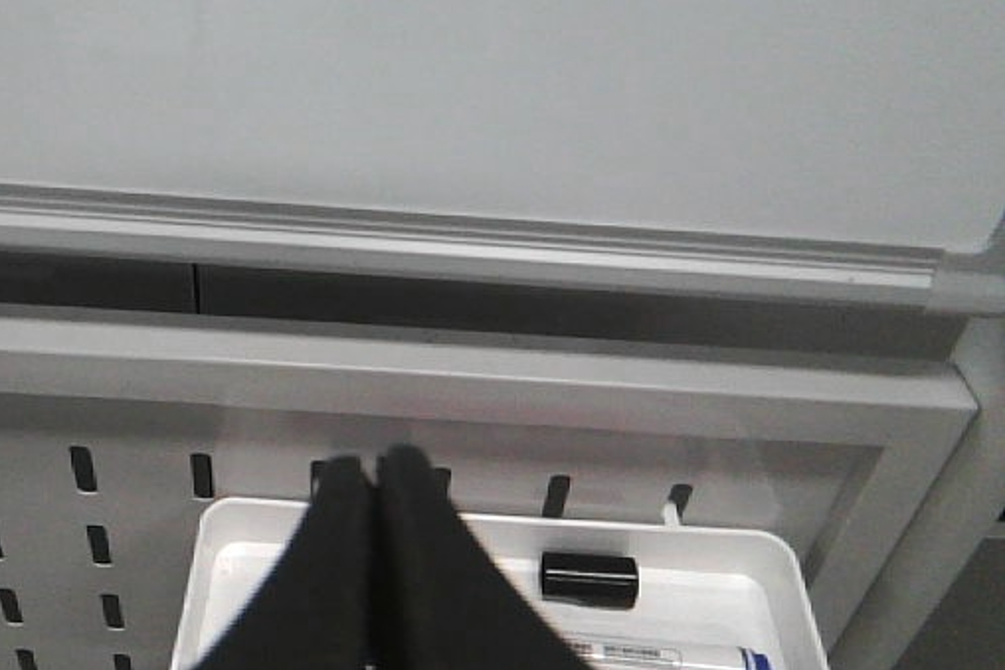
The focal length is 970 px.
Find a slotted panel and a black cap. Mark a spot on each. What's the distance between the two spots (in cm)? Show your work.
Slotted panel: pixel (38, 560), depth: about 37.5 cm
Black cap: pixel (590, 576), depth: about 33.0 cm
Difference across the image: about 20.3 cm
Depth difference = 37.5 - 33.0 = 4.5 cm
Distance = sqrt(difference across the image^2 + depth difference^2) = sqrt(20.3^2 + 4.5^2) = 20.8 cm
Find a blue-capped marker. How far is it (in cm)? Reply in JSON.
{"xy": [669, 665], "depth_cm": 30.5}
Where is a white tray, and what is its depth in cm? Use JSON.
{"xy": [768, 568], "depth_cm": 33.0}
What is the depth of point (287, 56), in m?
0.23
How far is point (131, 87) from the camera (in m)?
0.24
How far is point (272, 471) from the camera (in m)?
0.34
